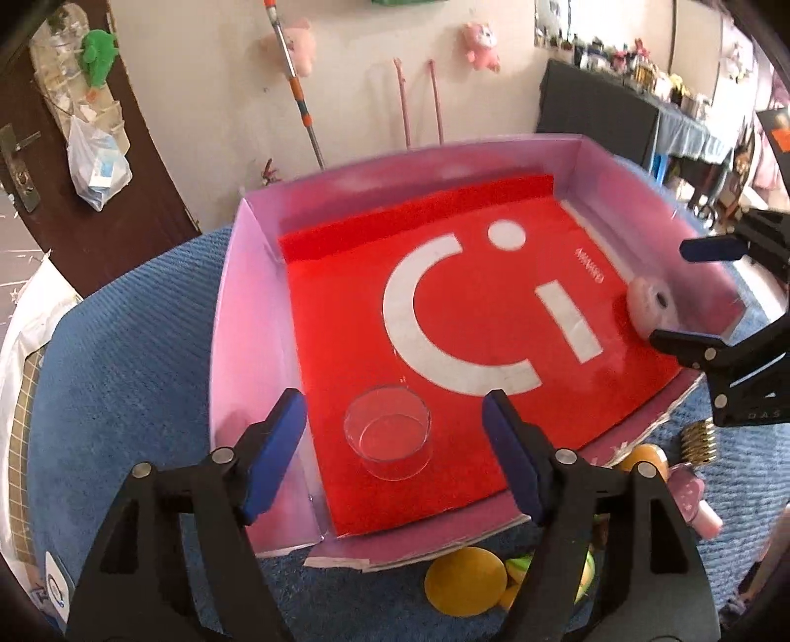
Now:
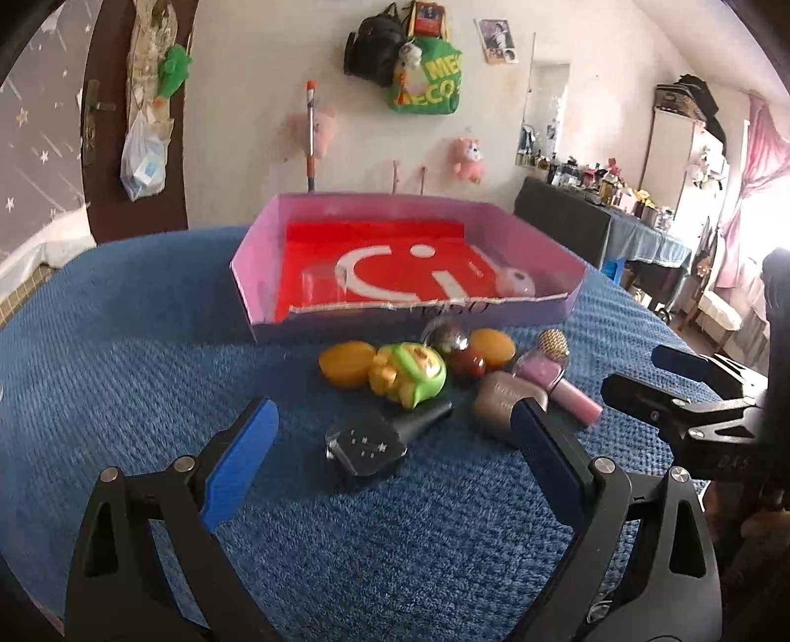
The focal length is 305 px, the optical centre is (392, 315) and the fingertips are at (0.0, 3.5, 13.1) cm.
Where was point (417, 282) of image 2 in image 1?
[522, 327]
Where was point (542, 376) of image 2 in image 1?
[686, 512]
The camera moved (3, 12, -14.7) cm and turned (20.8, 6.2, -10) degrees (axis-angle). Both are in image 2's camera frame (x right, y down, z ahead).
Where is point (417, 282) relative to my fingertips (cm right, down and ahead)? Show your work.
Same point in image 1: (522, 327)
Lens distortion: small
With the camera's turn undone = (522, 327) rotated by (-20.8, -6.2, 10) degrees = (481, 463)
Parallax in y = 463 - 282 = 181 px
Pixels from centre = 463 - 315 = 148 px
Depth = (focal length * move down - pixels from centre * move ahead) / parallax = (305 * 12 - 148 * (-14.7)) / 181 = (3660 - (-2175.6)) / 181 = 5835.6 / 181 = 32.2 cm
Right of the camera = (x - centre x) * depth / focal length = (417 - 392) * 32.2 / 305 = 2.6 cm
Down from the camera = (y - centre y) * depth / focal length = (282 - 315) * 32.2 / 305 = -3.5 cm
From the fingertips = (right, down, depth) - fingertips = (2.6, -3.5, 32.2) - (0.0, 3.5, 13.1) = (2.6, -7.0, 19.1) cm
Between the fingers? no
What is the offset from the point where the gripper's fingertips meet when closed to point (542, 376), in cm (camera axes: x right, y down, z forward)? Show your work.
Same point in image 1: (686, 512)
Lens distortion: too large to triangulate
Depth by eye ~ 19.4 cm
Right of the camera ~ 10.6 cm
Down from the camera ~ 4.3 cm
From the fingertips = (right, down, depth) - fingertips = (10.6, 4.3, 19.4) - (0.0, 3.5, 13.1) = (10.6, 0.8, 6.3) cm
Between the fingers? no
